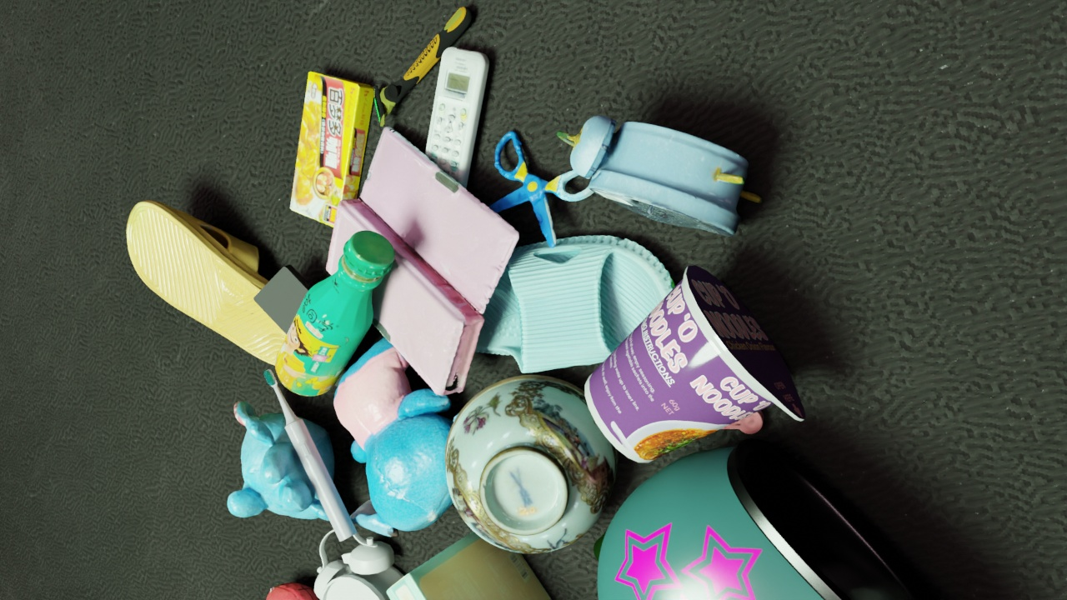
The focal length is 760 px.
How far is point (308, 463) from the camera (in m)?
0.761
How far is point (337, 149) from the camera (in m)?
0.801
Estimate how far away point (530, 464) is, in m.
0.609
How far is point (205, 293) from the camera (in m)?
0.854
